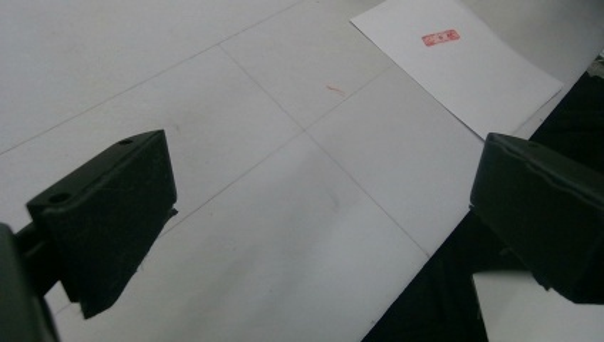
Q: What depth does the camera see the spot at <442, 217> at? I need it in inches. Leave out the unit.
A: 7.4
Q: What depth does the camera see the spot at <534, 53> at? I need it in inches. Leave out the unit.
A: 10.4
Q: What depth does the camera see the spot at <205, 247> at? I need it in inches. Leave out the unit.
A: 6.4
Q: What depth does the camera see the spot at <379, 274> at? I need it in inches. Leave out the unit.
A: 6.7
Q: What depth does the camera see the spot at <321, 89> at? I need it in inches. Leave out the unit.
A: 8.5
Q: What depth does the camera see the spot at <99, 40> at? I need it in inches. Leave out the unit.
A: 8.2
